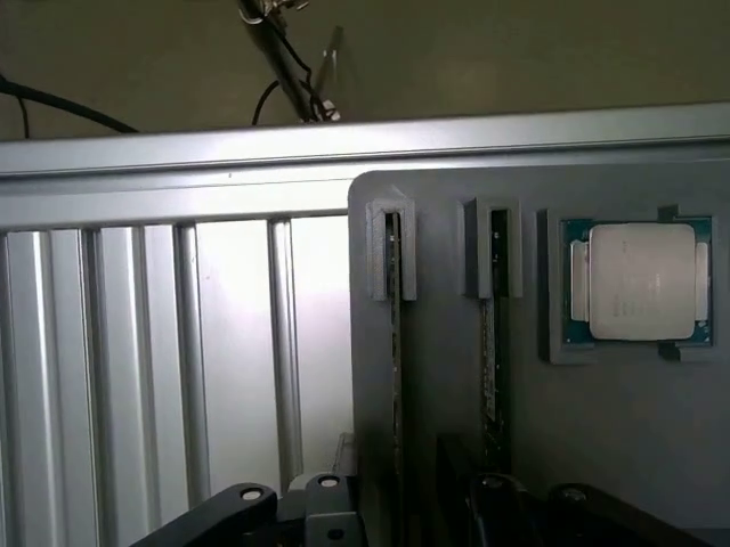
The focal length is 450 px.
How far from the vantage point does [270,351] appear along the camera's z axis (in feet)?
0.61

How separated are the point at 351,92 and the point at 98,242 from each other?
3.129 ft

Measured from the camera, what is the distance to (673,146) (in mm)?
182

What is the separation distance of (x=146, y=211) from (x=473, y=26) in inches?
42.53

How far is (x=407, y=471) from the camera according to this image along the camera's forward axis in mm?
175

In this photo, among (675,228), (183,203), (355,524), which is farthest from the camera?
(183,203)

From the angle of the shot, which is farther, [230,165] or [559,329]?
[230,165]

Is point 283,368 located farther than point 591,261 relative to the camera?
Yes

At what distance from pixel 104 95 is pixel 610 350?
124.2cm

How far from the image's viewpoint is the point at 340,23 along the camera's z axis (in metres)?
1.04

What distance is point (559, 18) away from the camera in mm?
1036

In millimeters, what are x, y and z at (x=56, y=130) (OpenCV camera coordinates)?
(-743, -358, 1072)

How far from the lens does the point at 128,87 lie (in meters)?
1.07

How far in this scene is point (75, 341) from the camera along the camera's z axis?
0.620ft

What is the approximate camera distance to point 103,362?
0.19m

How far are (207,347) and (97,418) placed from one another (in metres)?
0.06

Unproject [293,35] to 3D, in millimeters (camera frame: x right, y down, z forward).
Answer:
(-165, -569, 1044)

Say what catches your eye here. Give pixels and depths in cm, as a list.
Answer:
- ram [396,342]: 15.5 cm
- ribbed desk [148,342]: 18.9 cm
- matt grey plastic holder [457,377]: 17.5 cm
- processor [642,282]: 16.0 cm
